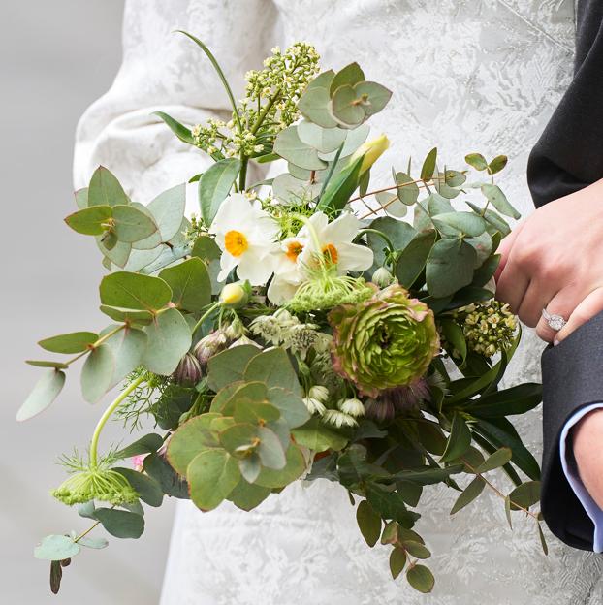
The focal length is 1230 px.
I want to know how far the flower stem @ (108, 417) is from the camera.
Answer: About 71.9 centimeters.
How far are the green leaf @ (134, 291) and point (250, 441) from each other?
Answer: Just about 11.8 centimeters.
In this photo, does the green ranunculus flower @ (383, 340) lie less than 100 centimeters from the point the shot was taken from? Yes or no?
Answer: yes
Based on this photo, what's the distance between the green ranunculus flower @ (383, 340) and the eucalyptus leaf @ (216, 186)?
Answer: My estimate is 17.0 centimeters.
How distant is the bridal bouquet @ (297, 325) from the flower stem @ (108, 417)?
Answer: I get 12.3 centimeters.
